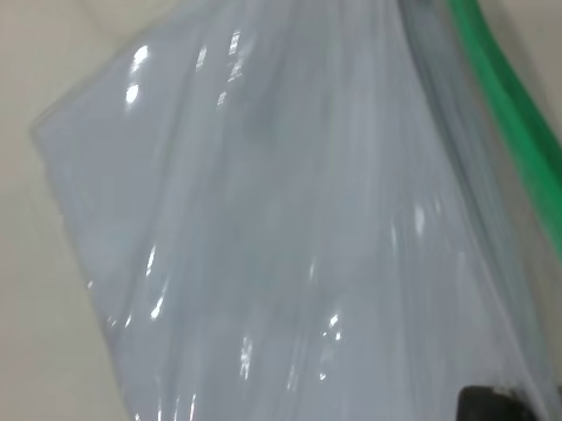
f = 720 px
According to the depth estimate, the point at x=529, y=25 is 0.275 metres from the camera.
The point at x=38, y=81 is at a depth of 0.392 metres.
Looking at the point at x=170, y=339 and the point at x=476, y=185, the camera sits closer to the point at x=476, y=185.
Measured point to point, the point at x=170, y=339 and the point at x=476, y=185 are 0.145 metres apart.
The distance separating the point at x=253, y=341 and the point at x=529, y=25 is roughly 0.162 metres.
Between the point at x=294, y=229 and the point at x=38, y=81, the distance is 0.182 metres.
